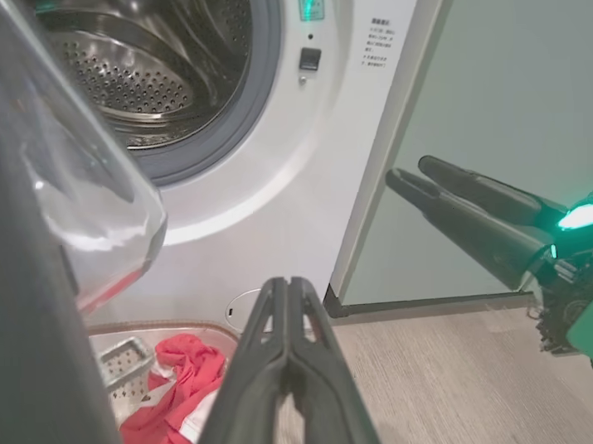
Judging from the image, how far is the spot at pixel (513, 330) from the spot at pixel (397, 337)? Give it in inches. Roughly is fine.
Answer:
approx. 11 inches
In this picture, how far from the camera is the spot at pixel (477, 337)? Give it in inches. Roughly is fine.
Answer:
approx. 33 inches
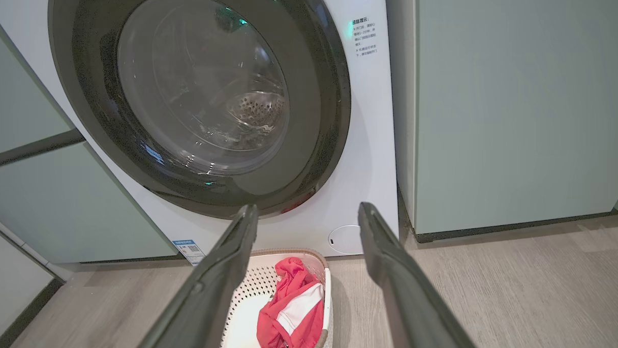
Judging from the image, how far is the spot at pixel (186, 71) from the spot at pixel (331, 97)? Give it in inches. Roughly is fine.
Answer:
approx. 10 inches
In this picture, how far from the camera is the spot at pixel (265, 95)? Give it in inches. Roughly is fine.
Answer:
approx. 17 inches
